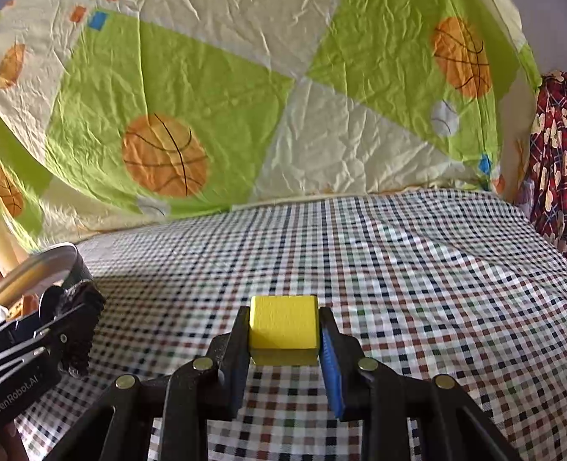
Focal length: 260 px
**Question:** Checking: how far is the surface at 457,227 from my camera right now? [cm] Digits only.
**Answer:** 30

**Question:** Compute the depth of the surface at 169,128 in camera coordinates. [cm] Digits only.
**Answer:** 37

**Question:** Find the real distance, not the image one, between the surface at 169,128 and the surface at 227,137. [cm] Digits only.
**Answer:** 10

**Question:** Camera distance of the surface at 218,129? [cm] Digits only.
**Answer:** 38

**Question:** Do you think the surface at 141,155 or the surface at 185,342 is closer to the camera?
**Answer:** surface at 185,342

**Question:** Give me the range from the camera to the surface at 361,195. [cm] Digits only.
**Answer:** 43

